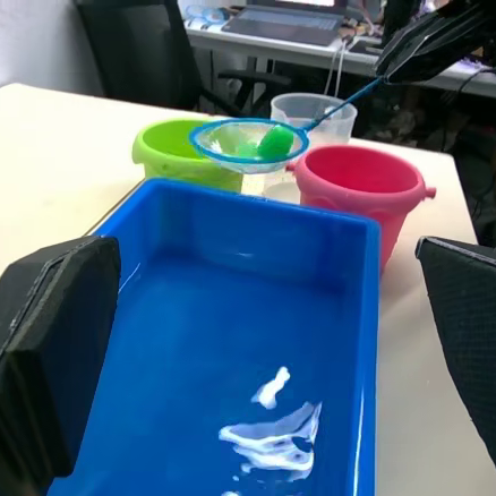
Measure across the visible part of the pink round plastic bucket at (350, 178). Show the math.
Physical size ≈ 10.3 cm
Endpoints: (313, 149), (403, 221)
Size in the image = √((403 - 313)² + (221 - 149)²) = 115 px
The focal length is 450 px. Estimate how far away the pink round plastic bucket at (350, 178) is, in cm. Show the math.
Depth = focal length × physical size / size in the image = 450 × 10.3 / 115 = 40.3 cm
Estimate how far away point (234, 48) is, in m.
1.213
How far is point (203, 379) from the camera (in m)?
0.280
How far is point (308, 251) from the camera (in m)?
0.347
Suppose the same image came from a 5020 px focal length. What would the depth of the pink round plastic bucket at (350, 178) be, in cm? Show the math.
Depth = focal length × physical size / size in the image = 5020 × 10.3 / 115 = 449.6 cm
